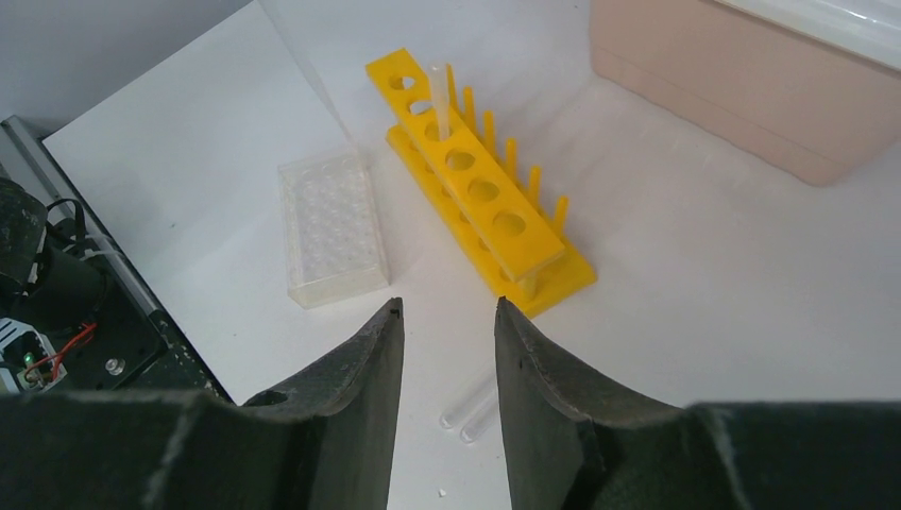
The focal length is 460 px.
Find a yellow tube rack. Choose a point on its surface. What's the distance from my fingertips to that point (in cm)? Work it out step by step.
Where the fingertips would meet: at (449, 307), depth: about 14.9 cm
Yellow tube rack: at (533, 268), depth: about 28.3 cm
Forward = object depth - fingertip depth = 28.3 - 14.9 = 13.4 cm
Right of the fingertips: about 5.1 cm
Down from the fingertips: about -0.9 cm
Distance = sqrt(forward^2 + right^2 + down^2) = sqrt(13.4^2 + 5.1^2 + (-0.9)^2) = 14.4 cm
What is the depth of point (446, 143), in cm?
33.4
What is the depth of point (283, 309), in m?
0.390
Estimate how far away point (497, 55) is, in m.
0.498
